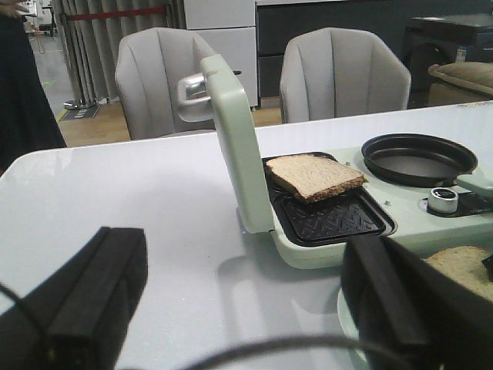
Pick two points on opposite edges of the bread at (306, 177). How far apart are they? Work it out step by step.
Physical size ≈ 12.1 cm
Endpoints: (275, 181), (359, 172)
Size in the image = sqrt((359 - 275)^2 + (181 - 172)^2) = 84 px
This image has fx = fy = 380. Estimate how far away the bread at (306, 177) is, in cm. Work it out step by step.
Depth = focal length * physical size / size in the image = 380 * 12.1 / 84 = 54.7 cm
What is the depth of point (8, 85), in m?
1.850
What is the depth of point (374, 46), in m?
1.388
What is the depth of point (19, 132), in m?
1.938
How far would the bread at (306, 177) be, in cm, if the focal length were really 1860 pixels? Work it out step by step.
Depth = focal length * physical size / size in the image = 1860 * 12.1 / 84 = 267.9 cm
